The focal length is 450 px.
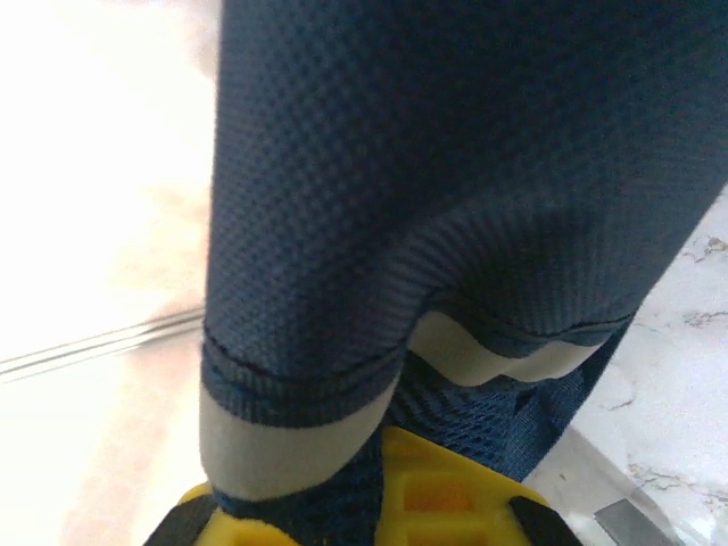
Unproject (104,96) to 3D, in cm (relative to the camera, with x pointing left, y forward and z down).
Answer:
(23.0, 39.2, -16.0)

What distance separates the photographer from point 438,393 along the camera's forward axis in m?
0.086

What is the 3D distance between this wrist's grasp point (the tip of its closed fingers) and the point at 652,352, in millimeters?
175

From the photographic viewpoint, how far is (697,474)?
20.2 cm

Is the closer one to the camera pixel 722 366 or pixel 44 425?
pixel 722 366

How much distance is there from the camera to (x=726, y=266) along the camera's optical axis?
17.0 centimetres

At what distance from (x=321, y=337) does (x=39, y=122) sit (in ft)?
1.498

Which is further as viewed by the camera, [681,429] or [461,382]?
[681,429]

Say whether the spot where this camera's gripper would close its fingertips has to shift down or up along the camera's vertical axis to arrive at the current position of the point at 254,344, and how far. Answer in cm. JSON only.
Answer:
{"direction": "up", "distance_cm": 2.8}

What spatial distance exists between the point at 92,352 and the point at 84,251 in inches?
11.14

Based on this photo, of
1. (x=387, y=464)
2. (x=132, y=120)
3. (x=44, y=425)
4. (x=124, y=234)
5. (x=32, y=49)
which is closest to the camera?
(x=387, y=464)

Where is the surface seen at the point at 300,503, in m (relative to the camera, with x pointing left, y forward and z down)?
(0.009, 0.060, 0.031)

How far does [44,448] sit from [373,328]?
32.86 inches

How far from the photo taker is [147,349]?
0.790 m

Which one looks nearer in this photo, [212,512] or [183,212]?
[212,512]

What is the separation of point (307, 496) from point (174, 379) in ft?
2.633

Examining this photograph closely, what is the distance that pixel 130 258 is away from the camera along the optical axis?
60.1 centimetres

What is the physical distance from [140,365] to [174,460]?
173mm

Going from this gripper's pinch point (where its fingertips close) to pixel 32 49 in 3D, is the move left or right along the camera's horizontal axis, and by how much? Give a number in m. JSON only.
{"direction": "left", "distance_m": 0.252}

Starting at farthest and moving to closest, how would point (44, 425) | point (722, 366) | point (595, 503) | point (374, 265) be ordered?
point (44, 425)
point (595, 503)
point (722, 366)
point (374, 265)

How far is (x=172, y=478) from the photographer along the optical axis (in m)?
0.707

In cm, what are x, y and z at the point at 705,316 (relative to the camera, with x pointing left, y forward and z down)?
(-14.0, 18.1, 1.6)

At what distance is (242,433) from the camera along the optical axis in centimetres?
5.4

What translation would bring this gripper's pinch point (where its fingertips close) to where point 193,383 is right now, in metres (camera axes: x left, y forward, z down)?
(0.300, 0.693, 0.153)

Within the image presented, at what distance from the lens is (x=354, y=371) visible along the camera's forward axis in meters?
0.055

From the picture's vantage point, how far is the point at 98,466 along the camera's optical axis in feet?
2.252

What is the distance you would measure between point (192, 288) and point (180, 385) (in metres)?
0.177
